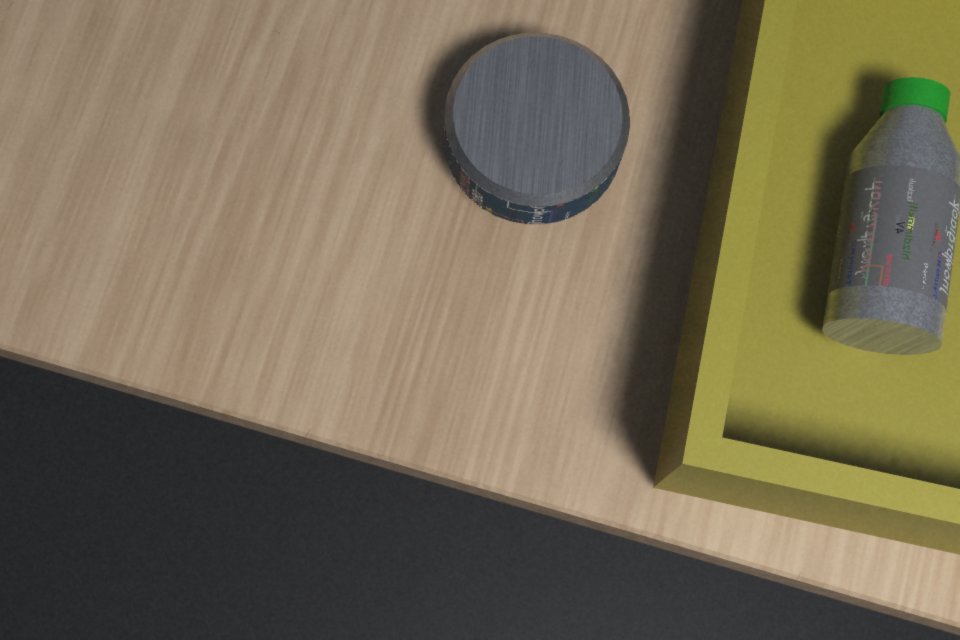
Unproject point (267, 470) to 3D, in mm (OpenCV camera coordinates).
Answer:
(-208, 147, 1319)

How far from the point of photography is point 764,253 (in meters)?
0.632

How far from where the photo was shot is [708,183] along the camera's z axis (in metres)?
0.643

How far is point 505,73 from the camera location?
616mm

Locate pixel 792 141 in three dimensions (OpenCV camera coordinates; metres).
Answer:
(0.150, -0.086, 0.647)

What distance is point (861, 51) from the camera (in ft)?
2.163

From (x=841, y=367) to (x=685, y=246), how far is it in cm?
9.1

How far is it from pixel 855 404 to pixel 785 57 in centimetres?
16.1

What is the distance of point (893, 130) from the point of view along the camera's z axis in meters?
0.602

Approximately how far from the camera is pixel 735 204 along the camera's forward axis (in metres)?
0.561

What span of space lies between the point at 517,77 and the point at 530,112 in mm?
18

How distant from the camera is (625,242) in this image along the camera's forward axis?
2.082 ft

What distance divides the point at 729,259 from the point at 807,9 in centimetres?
17.8

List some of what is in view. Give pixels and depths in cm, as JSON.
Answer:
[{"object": "can", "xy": [535, 128], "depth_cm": 61.0}]

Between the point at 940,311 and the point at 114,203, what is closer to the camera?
the point at 940,311

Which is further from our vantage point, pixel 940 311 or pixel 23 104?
pixel 23 104

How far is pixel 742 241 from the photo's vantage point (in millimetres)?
557
